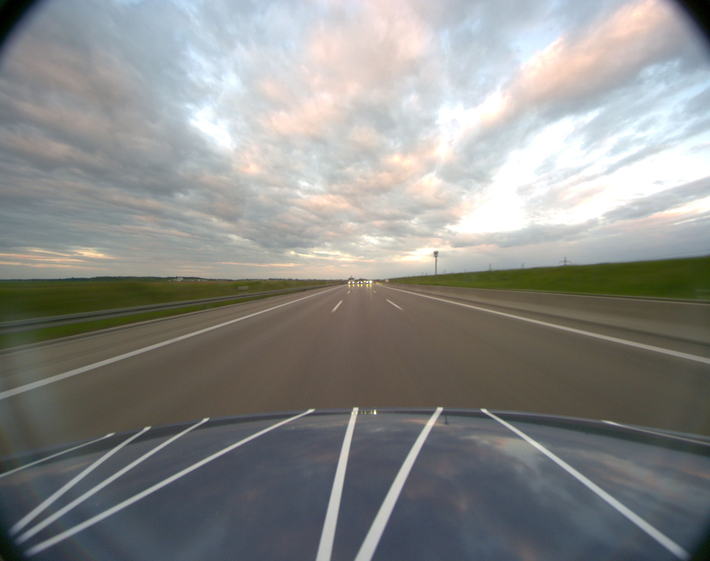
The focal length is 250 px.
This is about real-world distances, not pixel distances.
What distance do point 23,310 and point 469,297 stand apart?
20.1 metres

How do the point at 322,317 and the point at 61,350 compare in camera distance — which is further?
the point at 322,317

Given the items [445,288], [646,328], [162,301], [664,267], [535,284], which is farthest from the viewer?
[535,284]

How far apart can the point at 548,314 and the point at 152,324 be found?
15.6 metres

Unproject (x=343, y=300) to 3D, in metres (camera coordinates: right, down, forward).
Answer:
(-1.05, 1.42, 20.74)

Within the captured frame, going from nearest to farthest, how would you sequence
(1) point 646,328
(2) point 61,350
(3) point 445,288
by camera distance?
(1) point 646,328
(2) point 61,350
(3) point 445,288

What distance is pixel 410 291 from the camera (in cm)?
3026

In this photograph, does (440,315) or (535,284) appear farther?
(535,284)

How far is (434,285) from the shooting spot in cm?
2444

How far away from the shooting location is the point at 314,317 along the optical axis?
11488mm

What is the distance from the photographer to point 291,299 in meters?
23.8

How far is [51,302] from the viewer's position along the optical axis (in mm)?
9461

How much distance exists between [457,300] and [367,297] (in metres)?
8.31

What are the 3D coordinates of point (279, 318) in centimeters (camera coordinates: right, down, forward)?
(-356, 163, 1161)

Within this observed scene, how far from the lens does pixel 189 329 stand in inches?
372

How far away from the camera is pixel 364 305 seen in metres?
15.9

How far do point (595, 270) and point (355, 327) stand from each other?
134 feet

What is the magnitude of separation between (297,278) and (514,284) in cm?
4155

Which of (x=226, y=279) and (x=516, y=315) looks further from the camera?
(x=226, y=279)

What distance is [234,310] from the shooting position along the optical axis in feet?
51.1

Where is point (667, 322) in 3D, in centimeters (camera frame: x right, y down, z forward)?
(714, 90, 572)

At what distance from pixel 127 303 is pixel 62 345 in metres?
6.00

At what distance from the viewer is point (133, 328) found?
31.4 ft
